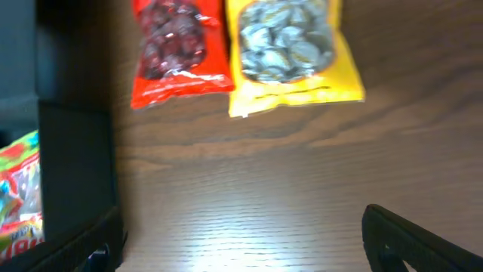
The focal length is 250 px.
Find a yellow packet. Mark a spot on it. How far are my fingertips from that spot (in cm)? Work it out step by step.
Where the fingertips would meet: pixel (238, 224), depth ~ 9.5 cm
Yellow packet: pixel (294, 70), depth ~ 20.1 cm
Forward = object depth - fingertip depth = 20.1 - 9.5 = 10.6 cm
Right of the fingertips ~ 4.6 cm
Down from the fingertips ~ -8.8 cm
Straight-line distance = sqrt(forward**2 + right**2 + down**2) = sqrt(10.6**2 + 4.6**2 + (-8.8)**2) = 14.5 cm
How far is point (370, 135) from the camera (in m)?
0.20
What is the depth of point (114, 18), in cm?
29.3
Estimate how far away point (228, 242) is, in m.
0.24
